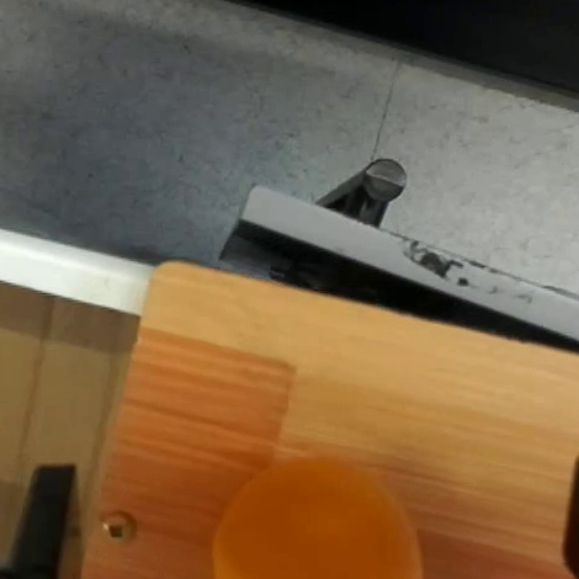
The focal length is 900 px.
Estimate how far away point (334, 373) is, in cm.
20.3
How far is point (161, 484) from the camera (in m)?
0.209
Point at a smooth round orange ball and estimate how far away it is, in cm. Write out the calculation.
Location: (313, 538)
Edge pixels: (213, 566), (420, 566)
Apparent span = 420 - 213 = 207 px
Actual span ~ 4.5 cm
Depth = focal length * actual span / apparent span = 900 * 4.5 / 207 = 19.6 cm
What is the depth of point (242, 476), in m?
0.208
